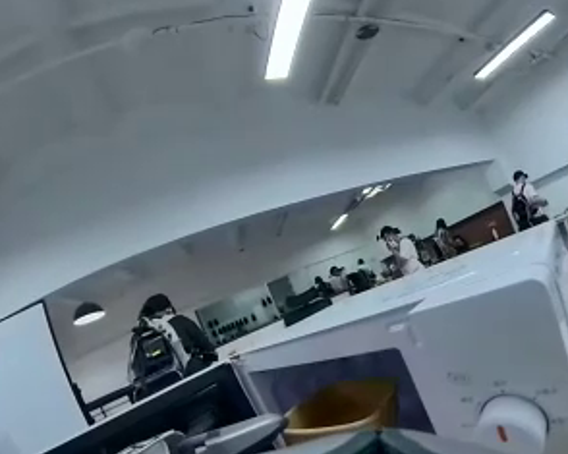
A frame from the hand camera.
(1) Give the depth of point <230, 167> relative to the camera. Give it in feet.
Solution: 11.0 ft
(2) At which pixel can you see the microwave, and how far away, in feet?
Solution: <441, 327>, 0.4 ft
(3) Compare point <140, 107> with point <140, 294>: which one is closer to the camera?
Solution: Point <140, 107>
